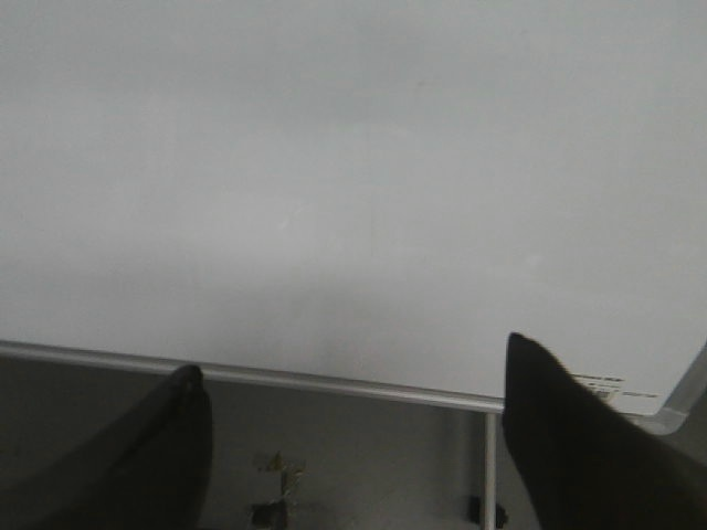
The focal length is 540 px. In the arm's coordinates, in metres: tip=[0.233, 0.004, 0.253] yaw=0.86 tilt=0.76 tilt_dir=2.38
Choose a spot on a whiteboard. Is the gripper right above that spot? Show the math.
Whiteboard: pixel (359, 190)
Spot straight below the gripper: (338, 477)
Offset right in the picture ≈ 0.008 m
Offset up in the picture ≈ 0.145 m
Picture right, in the arm's axes = (cos(yaw), sin(yaw)) = (cos(0.86), sin(0.86)) = (0.652, 0.758)
Picture up, in the arm's axes = (-sin(yaw), cos(yaw)) = (-0.758, 0.652)
Move = offset right × picture right + offset up × picture up = 0.008 × (0.652, 0.758) + 0.145 × (-0.758, 0.652) = (-0.105, 0.101) m
Target = tip + move = (0.233, 0.004) + (-0.105, 0.101) = (0.128, 0.105) m
Distance to move = √((-0.105)² + 0.101²) = 0.146 m
Lined up (within 0.02 m)? 0.146 ≥ 0.02, so no
